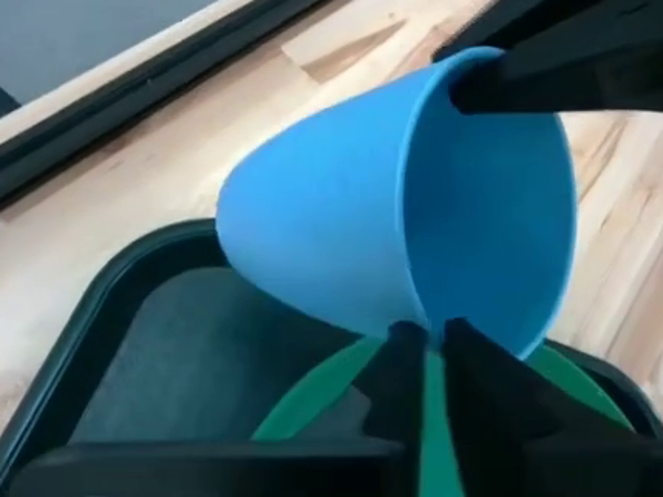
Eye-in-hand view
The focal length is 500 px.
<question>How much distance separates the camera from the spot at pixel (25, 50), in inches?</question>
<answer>about 49.8 inches</answer>
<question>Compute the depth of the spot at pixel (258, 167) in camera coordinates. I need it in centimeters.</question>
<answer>about 15.7 centimeters</answer>
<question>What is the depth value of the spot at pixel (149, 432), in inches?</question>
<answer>about 10.3 inches</answer>
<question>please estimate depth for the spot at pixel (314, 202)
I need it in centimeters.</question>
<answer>about 12.5 centimeters</answer>
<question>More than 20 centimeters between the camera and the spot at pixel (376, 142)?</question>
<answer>no</answer>
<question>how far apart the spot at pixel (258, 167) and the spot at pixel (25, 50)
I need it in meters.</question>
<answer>about 1.382 meters</answer>
